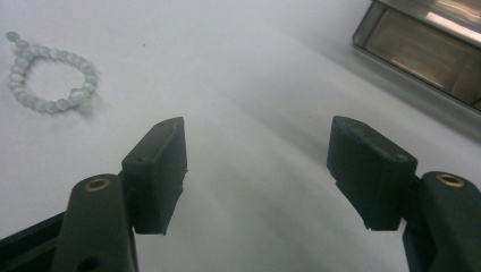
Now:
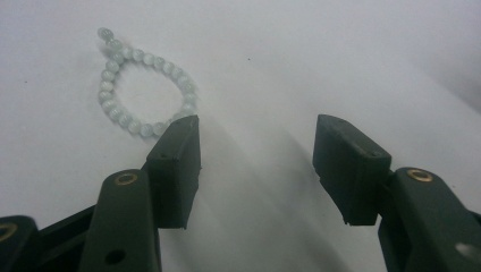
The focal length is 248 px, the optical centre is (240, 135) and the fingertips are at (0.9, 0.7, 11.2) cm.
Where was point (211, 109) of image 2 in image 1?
[110, 86]
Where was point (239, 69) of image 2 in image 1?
[136, 53]
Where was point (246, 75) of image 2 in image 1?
[141, 57]
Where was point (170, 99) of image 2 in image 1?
[75, 82]
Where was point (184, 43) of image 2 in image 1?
[88, 39]
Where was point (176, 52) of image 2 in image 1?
[81, 47]
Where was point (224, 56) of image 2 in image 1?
[122, 44]
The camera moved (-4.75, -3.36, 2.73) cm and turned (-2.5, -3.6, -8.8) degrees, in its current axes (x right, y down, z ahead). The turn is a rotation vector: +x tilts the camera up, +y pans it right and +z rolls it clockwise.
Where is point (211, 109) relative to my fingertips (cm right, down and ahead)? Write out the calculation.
Match in image 1: (110, 86)
Lens distortion: small
With the camera's turn undone = (110, 86) rotated by (2.5, 3.6, 8.8) degrees = (137, 58)
Parallax in x = 137 - 211 = -74 px
Pixels from centre = 137 - 240 = -103 px
Depth = (focal length * move right - pixels from centre * move ahead) / parallax = (248 * (-4.75) - (-103) * 2.73) / (-74) = (-1178 - (-281.19)) / (-74) = -896.81 / (-74) = 12.1 cm
Right of the camera = (x - centre x) * depth / focal length = (211 - 240) * 12.1 / 248 = -1.4 cm
Down from the camera = (y - centre y) * depth / focal length = (109 - 135) * 12.1 / 248 = -1.3 cm
From the fingertips = (right, down, depth) - fingertips = (-1.4, -1.3, 12.1) - (0.9, 0.7, 11.2) = (-2.3, -2.0, 0.9) cm
Would closing now pinch that exact spot? maybe
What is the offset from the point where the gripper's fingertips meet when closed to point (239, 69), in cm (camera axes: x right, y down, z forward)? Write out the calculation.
Match in image 1: (136, 53)
Lens distortion: small
With the camera's turn undone = (136, 53) rotated by (2.5, 3.6, 8.8) degrees = (167, 29)
Parallax in x = 167 - 239 = -72 px
Pixels from centre = 167 - 240 = -73 px
Depth = (focal length * move right - pixels from centre * move ahead) / parallax = (248 * (-4.75) - (-73) * 2.73) / (-72) = (-1178 - (-199.29)) / (-72) = -978.71 / (-72) = 13.6 cm
Right of the camera = (x - centre x) * depth / focal length = (239 - 240) * 13.6 / 248 = -0.1 cm
Down from the camera = (y - centre y) * depth / focal length = (69 - 135) * 13.6 / 248 = -3.6 cm
From the fingertips = (right, down, depth) - fingertips = (-0.1, -3.6, 13.6) - (0.9, 0.7, 11.2) = (-1.0, -4.3, 2.4) cm
Would closing now pinch that exact spot? no
